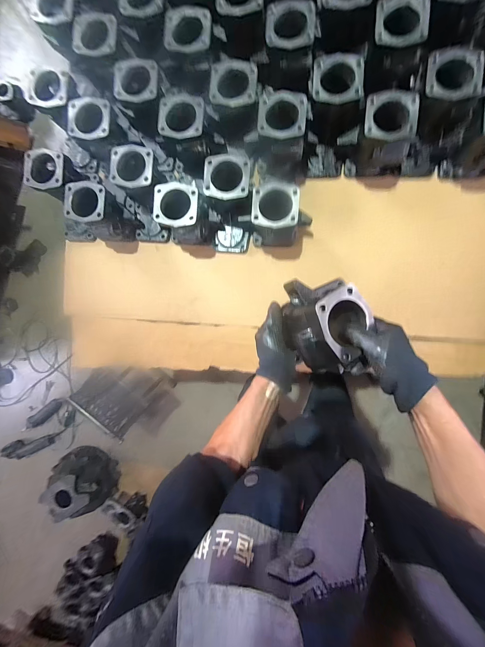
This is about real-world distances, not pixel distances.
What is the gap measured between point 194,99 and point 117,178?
9.71 inches

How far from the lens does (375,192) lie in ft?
2.087

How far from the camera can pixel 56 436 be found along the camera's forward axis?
57.39 inches

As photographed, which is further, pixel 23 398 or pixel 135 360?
pixel 23 398

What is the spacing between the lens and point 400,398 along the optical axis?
0.324 metres

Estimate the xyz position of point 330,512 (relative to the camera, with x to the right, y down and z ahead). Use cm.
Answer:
(7.3, 15.7, 20.3)

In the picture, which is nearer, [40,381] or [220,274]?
[220,274]

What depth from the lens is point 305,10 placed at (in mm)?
514

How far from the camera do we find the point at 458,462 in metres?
0.295

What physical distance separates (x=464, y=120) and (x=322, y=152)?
0.989 ft

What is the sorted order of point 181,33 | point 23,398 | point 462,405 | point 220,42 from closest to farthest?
point 181,33 < point 220,42 < point 462,405 < point 23,398

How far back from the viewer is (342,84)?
536 mm

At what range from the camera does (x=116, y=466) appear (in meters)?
1.393

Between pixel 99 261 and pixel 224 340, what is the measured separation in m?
0.437

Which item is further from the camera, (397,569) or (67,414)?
(67,414)

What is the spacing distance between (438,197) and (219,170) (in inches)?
21.70

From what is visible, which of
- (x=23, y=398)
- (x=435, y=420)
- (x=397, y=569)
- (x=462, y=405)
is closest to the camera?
(x=397, y=569)

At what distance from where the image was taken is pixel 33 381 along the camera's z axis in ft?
4.866

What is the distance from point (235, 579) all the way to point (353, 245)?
2.258ft

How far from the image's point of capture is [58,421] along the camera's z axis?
1.463m

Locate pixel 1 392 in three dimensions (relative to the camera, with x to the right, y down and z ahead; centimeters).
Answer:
(-142.4, 40.7, 144.3)

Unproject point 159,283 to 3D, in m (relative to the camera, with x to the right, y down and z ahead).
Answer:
(-0.242, -0.115, 0.708)

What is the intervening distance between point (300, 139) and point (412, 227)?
364mm
